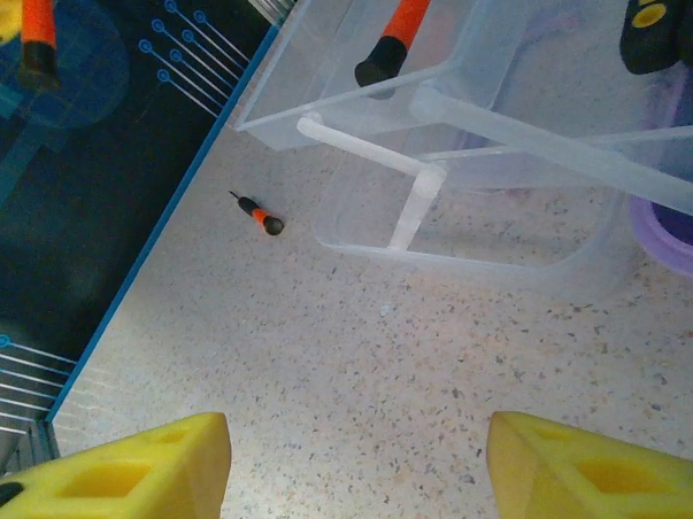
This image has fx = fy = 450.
<question>What's the z-distance of pixel (359,86) from the camera?
[A] 320 mm
[B] 162 mm
[C] 228 mm</question>
<answer>B</answer>
<question>Next: pixel (241,171) or pixel (72,193), which is closer to the camera?
[A] pixel (72,193)
[B] pixel (241,171)</question>
<answer>B</answer>
<question>So how far away from us is pixel (239,269) in this picture?
[A] 420 mm
[B] 588 mm
[C] 299 mm</question>
<answer>A</answer>
